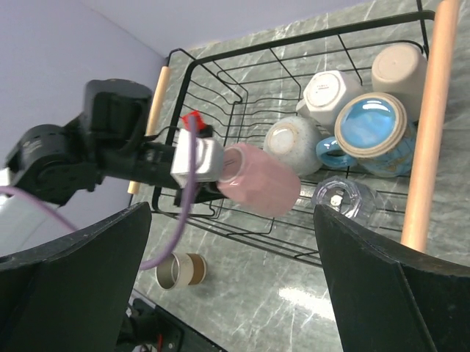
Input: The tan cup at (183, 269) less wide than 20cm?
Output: Yes
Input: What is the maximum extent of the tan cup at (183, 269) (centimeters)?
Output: Roughly 10.9cm
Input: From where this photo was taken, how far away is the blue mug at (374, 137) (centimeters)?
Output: Roughly 33.4cm
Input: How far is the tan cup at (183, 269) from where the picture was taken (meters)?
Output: Roughly 0.583m
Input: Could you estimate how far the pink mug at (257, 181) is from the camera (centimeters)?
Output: Roughly 34.9cm
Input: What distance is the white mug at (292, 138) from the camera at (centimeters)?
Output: Roughly 44.2cm
